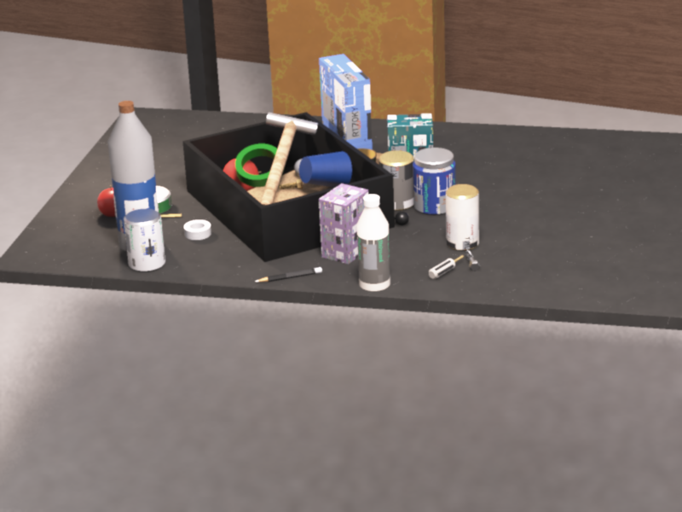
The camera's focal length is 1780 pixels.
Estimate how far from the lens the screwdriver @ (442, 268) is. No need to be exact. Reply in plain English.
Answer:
3.5 meters from the camera.
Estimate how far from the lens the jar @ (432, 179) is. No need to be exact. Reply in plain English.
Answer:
3.7 meters from the camera.
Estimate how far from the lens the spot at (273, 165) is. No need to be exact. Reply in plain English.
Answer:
3.7 meters from the camera.
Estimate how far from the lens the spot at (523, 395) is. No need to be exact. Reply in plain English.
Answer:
4.8 meters from the camera.
